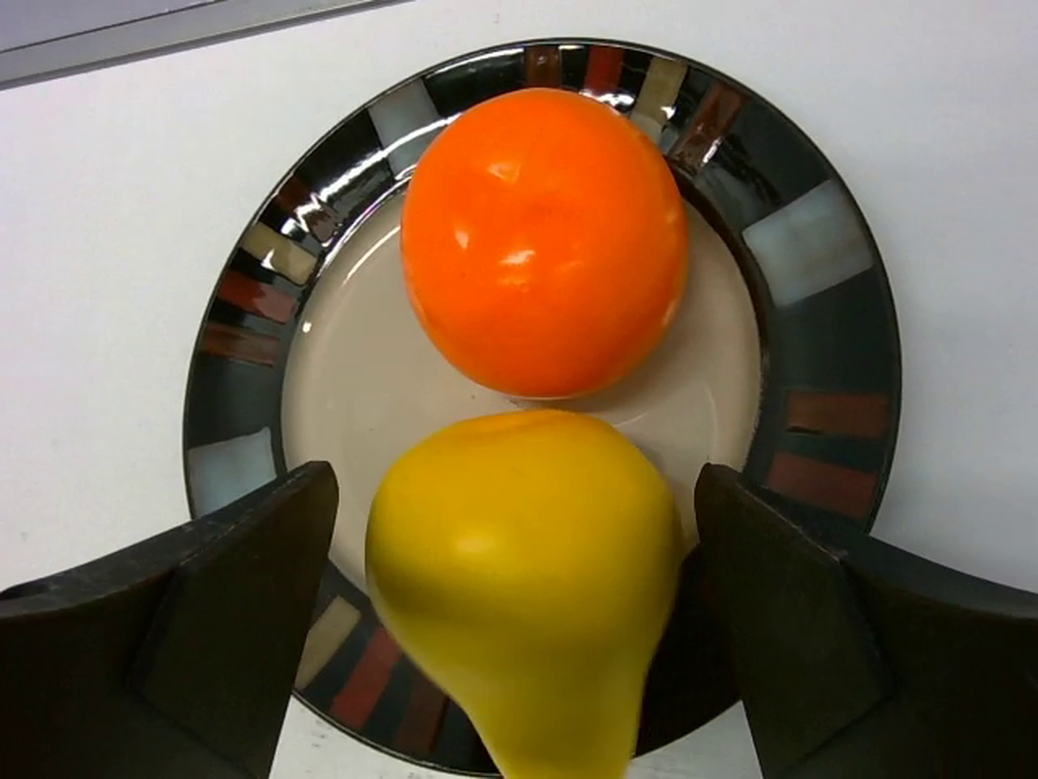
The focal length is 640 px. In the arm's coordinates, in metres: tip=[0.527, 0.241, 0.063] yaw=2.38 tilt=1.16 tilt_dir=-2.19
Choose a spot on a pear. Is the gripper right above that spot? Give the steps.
Pear: at (519, 568)
Spot straight below the gripper: (513, 476)
Gap right in the image: about 0.009 m
Gap up in the image: about -0.020 m
Image right, in the arm's axes = (cos(yaw), sin(yaw)) = (cos(2.38), sin(2.38)) = (-0.724, 0.690)
Image up, in the arm's axes = (-sin(yaw), cos(yaw)) = (-0.690, -0.724)
Move = gap right * image right + gap up * image up = 0.009 * (-0.724, 0.690) + (-0.020) * (-0.690, -0.724) = (0.007, 0.021) m
Target = tip + move = (0.527, 0.241) + (0.007, 0.021) = (0.534, 0.262) m
Length of the move = sqrt(0.007^2 + 0.021^2) = 0.022 m
Lined up (within 0.02 m)? 0.022 >= 0.02, so no
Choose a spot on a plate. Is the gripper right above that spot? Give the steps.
Plate: at (811, 244)
Spot straight below the gripper: (513, 476)
Gap right in the image: about 0.074 m
Gap up in the image: about 0.061 m
Image right, in the arm's axes = (cos(yaw), sin(yaw)) = (cos(2.38), sin(2.38)) = (-0.724, 0.690)
Image up, in the arm's axes = (-sin(yaw), cos(yaw)) = (-0.690, -0.724)
Move = gap right * image right + gap up * image up = 0.074 * (-0.724, 0.690) + 0.061 * (-0.690, -0.724) = (-0.096, 0.007) m
Target = tip + move = (0.527, 0.241) + (-0.096, 0.007) = (0.431, 0.248) m
Length of the move = sqrt((-0.096)^2 + 0.007^2) = 0.096 m
Lined up (within 0.02 m)? 0.096 >= 0.02, so no
